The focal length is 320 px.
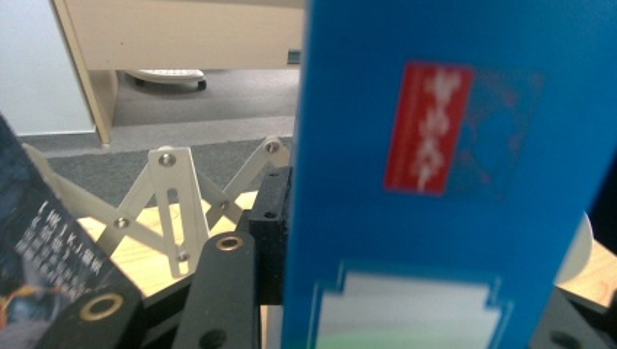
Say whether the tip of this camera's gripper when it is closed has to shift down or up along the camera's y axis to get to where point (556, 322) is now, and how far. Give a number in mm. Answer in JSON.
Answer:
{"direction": "down", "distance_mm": 20}

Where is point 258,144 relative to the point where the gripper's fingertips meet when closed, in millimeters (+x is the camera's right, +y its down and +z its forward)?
(-255, -152, 1414)

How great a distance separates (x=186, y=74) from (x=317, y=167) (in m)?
1.89

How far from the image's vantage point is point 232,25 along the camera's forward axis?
1236 mm

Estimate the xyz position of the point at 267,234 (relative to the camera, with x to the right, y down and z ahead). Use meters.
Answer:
(-0.012, 0.017, 0.087)

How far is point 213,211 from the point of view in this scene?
0.24 m

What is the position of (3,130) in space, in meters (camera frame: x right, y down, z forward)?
(-0.131, -0.019, 0.135)

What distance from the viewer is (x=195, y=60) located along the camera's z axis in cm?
128.3

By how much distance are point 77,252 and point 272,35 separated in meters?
1.30

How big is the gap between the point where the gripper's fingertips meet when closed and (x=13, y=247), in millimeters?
138

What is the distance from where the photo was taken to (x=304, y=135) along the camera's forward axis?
0.05m

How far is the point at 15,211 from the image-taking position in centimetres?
13.6

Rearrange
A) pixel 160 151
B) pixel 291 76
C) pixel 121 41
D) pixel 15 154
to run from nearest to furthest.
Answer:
pixel 15 154, pixel 160 151, pixel 121 41, pixel 291 76

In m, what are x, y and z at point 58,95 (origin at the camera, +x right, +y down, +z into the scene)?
(-0.941, -0.299, 1.177)

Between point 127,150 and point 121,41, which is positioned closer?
point 121,41

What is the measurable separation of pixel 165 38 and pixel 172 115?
1.618 ft

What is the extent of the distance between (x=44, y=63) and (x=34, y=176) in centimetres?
129.4

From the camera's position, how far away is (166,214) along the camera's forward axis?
0.22m

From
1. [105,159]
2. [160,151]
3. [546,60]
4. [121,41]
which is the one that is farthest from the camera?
[105,159]

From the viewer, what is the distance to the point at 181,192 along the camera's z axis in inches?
8.13

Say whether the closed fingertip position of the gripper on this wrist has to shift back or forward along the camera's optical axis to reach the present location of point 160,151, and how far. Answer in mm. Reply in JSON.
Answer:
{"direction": "forward", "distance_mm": 75}

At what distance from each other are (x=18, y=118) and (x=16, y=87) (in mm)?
132

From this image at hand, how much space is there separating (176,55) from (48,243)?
4.165 feet

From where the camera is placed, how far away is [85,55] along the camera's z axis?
1138 mm

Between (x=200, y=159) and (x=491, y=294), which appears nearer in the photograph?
(x=491, y=294)

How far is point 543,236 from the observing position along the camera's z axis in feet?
0.16

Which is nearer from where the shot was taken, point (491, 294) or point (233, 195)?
point (491, 294)
